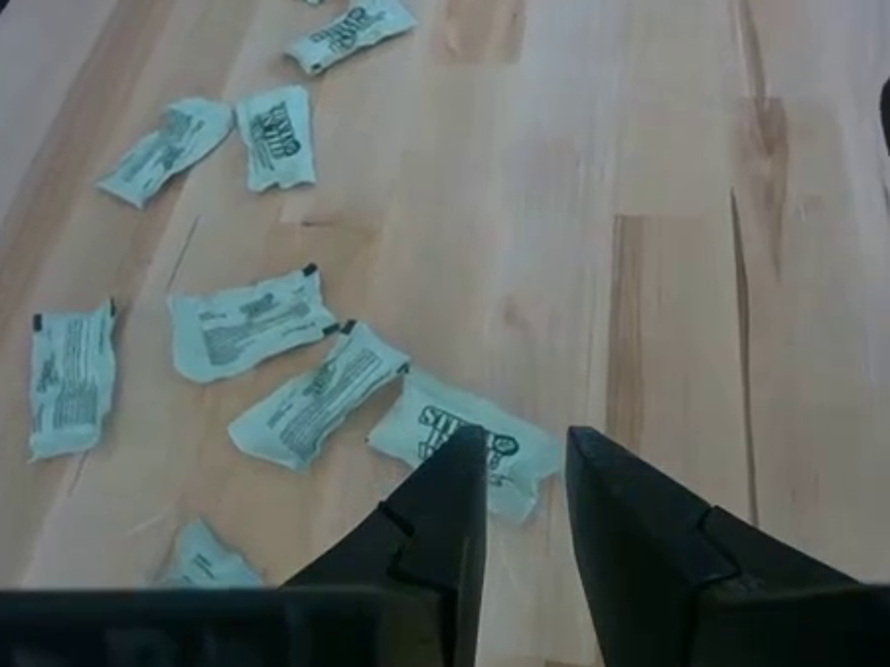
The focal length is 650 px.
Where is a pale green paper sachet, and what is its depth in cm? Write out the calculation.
Position in the image: (241, 324)
Endpoints: (171, 343), (325, 308)
Size in pixels = sqrt((325 - 171)**2 + (343 - 308)**2) = 158 px
True size ~ 5.5 cm
Distance = focal length * true size / size in pixels = 650 * 5.5 / 158 = 22.6 cm
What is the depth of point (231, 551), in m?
0.197
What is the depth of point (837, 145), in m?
0.250
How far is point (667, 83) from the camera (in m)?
0.272
